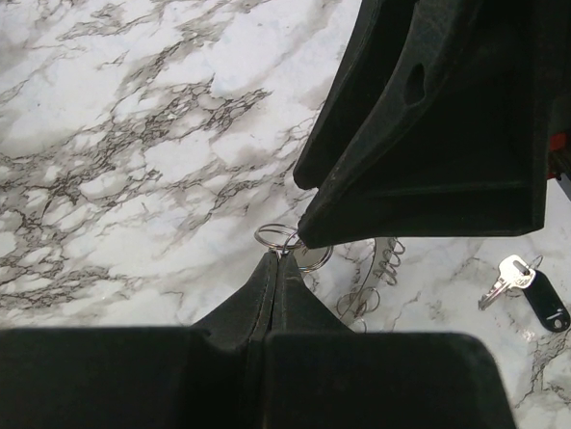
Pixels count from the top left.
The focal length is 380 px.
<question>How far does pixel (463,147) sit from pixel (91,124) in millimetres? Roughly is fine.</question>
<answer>331</answer>
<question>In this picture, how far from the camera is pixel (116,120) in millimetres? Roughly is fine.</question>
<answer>343</answer>
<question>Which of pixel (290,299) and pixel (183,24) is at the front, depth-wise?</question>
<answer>pixel (290,299)</answer>
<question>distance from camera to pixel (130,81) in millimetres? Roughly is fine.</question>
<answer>357</answer>
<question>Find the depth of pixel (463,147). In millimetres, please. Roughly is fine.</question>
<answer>108</answer>
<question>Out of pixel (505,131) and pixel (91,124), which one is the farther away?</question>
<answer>pixel (91,124)</answer>
